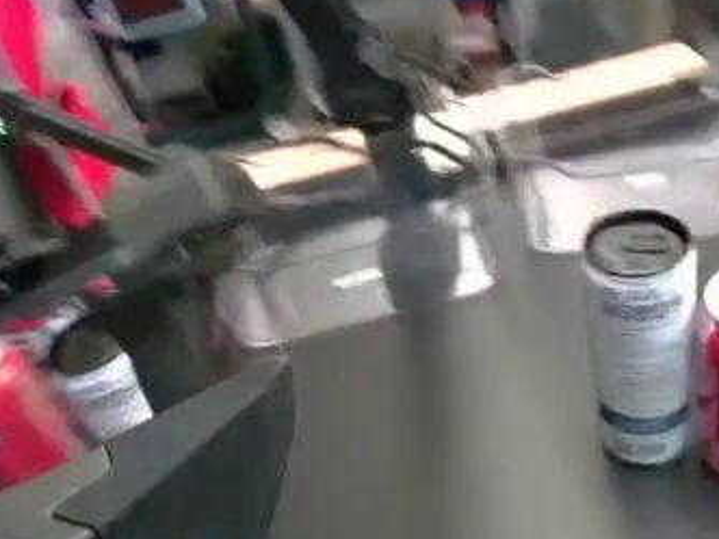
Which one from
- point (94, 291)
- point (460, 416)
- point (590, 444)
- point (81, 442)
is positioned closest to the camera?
point (94, 291)

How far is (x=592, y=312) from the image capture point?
357 millimetres

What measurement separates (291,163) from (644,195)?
40.0 centimetres

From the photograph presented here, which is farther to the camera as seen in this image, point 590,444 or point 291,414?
point 590,444

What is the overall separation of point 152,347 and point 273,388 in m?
0.133

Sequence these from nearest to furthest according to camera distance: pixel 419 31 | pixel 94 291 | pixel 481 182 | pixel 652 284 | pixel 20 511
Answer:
pixel 20 511 < pixel 94 291 < pixel 652 284 < pixel 481 182 < pixel 419 31

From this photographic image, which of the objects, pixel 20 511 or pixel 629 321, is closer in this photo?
pixel 20 511

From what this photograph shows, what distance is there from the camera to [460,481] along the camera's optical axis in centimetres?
45.3

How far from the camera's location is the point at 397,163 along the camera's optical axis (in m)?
0.705

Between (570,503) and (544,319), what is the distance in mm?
165

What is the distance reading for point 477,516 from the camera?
1.411 ft

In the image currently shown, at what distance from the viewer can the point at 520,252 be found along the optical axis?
616mm

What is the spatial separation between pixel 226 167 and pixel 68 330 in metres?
0.249

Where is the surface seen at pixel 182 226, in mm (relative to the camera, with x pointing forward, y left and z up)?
(208, 49, 12)

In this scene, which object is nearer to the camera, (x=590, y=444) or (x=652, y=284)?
(x=652, y=284)

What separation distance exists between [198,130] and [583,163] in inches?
94.05

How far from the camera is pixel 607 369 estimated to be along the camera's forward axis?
14.72 inches

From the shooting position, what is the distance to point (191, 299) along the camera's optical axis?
0.743ft

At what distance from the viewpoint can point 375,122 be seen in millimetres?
655

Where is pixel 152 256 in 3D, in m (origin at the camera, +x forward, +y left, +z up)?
(0.208, 0.058, 0.004)

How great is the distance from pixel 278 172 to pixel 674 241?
55.2 cm

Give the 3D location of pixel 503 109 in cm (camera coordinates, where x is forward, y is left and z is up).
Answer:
(77.8, -16.4, 18.1)

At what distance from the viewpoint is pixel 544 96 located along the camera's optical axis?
75.6 centimetres
